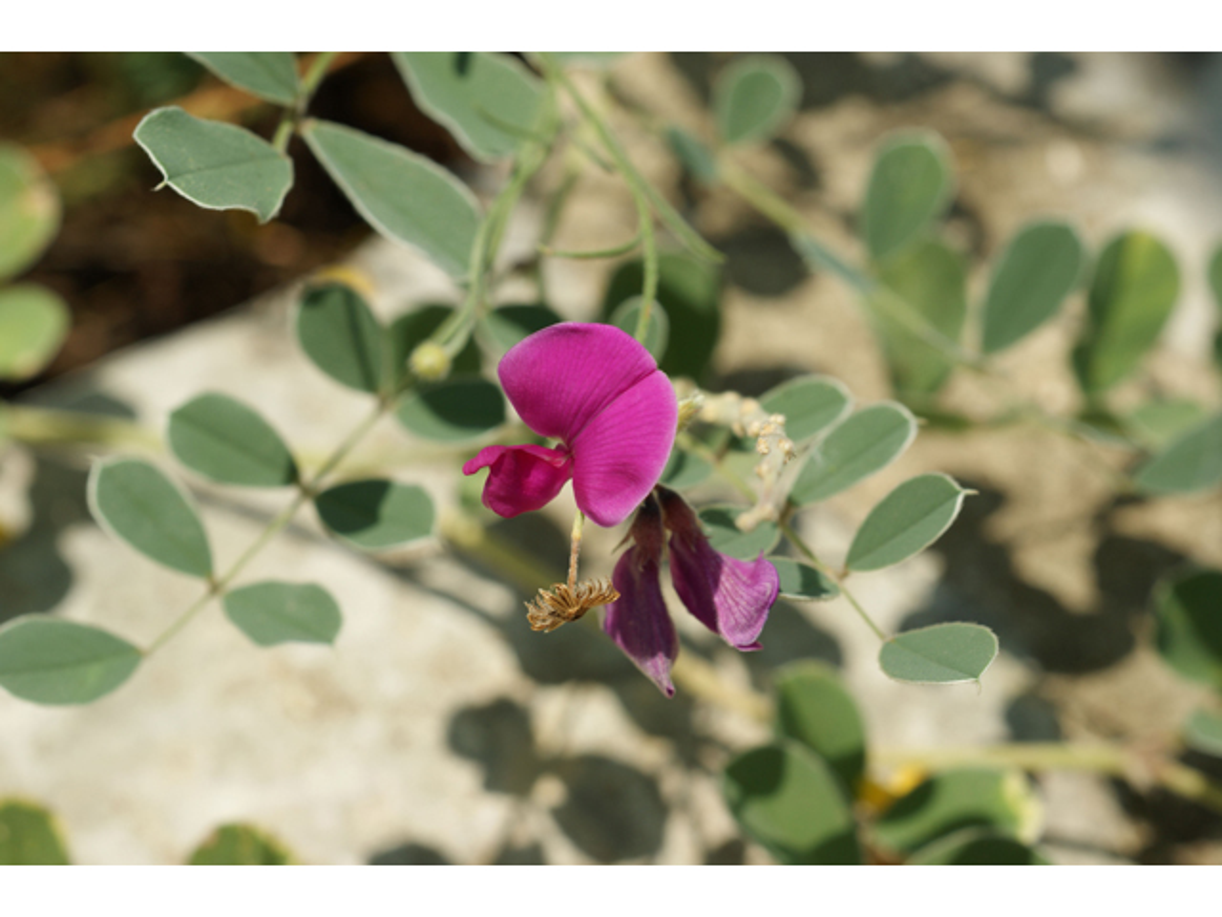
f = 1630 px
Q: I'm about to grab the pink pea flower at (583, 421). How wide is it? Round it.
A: 2 cm.
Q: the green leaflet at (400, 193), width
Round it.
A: 1 cm.
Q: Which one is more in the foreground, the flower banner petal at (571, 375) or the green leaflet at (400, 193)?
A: The flower banner petal.
